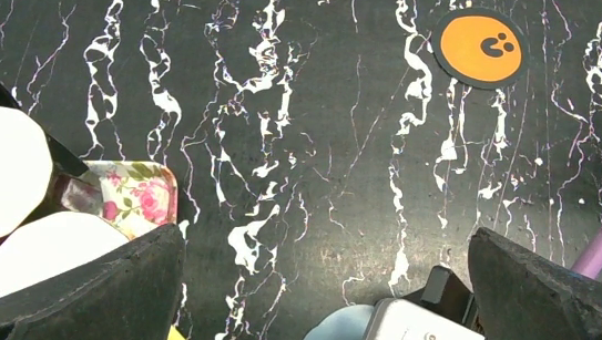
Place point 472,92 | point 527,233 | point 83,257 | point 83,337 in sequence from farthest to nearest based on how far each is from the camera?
point 472,92
point 527,233
point 83,257
point 83,337

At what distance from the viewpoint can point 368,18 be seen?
0.44 metres

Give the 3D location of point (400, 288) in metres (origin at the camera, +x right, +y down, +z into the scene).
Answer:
(0.080, 0.095, 0.377)

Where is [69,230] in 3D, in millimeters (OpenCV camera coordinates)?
(-128, 34, 273)

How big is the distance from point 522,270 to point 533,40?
15.57 inches

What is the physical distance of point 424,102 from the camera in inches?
16.43

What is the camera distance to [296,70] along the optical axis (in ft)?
1.40

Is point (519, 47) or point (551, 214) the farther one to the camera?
point (519, 47)

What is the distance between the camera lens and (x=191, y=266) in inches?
15.09

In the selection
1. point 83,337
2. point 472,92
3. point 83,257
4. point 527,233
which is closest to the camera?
point 83,337

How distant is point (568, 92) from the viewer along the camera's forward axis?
0.42 metres

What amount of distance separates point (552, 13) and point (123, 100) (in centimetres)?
40.0

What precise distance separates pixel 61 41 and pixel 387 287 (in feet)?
1.15

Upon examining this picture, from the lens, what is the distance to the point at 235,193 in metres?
0.40

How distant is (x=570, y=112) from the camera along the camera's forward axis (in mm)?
414

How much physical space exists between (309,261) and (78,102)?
0.781 feet

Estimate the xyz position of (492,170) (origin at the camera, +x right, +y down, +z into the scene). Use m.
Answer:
(0.165, 0.000, 0.401)

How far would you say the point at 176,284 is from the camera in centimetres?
14.5

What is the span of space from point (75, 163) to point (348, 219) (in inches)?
8.04

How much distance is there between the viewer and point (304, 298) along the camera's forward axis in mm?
376

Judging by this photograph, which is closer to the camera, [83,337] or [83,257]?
[83,337]

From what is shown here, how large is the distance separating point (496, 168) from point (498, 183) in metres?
0.01

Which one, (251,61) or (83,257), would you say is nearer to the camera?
(83,257)
